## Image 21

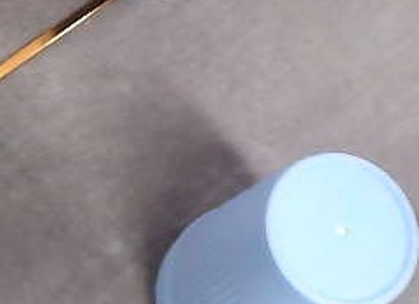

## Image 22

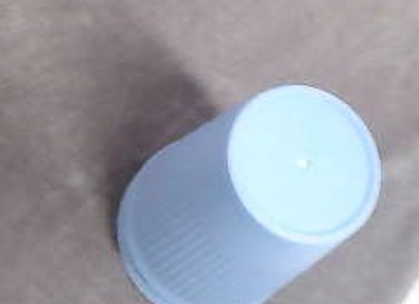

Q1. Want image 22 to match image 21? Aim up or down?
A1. up

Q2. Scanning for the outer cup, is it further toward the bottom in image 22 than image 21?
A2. no

